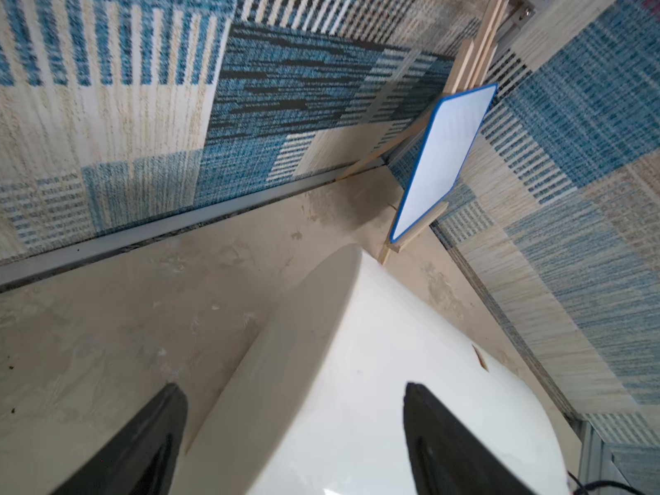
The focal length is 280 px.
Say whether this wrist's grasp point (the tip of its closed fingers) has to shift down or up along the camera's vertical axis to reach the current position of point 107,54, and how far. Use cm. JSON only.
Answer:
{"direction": "up", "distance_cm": 18.3}

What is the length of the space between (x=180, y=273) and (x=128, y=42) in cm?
24.3

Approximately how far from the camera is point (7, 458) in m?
0.205

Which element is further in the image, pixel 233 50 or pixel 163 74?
pixel 233 50

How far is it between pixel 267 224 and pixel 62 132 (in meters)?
0.283

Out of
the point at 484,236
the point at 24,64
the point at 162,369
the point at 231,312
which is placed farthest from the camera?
the point at 484,236

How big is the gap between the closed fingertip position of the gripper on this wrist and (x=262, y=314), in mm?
305

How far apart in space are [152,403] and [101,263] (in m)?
0.319

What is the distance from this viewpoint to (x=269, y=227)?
456mm

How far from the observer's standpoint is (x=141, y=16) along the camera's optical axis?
0.591 ft

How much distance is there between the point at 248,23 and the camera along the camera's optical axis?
0.237 metres

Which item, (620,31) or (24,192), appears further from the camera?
(620,31)

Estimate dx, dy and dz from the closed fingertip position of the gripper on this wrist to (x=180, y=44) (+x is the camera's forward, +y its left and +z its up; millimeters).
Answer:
(117, 113, 207)

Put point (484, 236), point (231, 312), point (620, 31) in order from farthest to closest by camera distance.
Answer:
point (484, 236) → point (620, 31) → point (231, 312)

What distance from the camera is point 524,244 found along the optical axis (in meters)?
0.663

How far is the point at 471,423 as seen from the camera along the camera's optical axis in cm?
14.8

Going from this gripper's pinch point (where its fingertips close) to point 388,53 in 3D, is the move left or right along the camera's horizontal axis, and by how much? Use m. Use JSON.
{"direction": "right", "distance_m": 0.095}

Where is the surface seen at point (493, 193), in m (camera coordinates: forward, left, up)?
(0.667, -0.361, 0.116)

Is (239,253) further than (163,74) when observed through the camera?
Yes

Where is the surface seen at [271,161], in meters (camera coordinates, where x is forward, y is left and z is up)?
(0.450, 0.101, 0.135)

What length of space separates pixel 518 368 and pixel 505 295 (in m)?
0.155

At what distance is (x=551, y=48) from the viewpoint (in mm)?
531

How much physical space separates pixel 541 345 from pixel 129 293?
84.7 cm

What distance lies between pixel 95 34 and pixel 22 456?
0.326 metres

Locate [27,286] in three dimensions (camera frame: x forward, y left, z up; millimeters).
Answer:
(257, 322, -39)

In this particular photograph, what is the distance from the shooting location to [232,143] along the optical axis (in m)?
0.353

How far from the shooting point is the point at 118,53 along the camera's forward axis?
18.8 centimetres
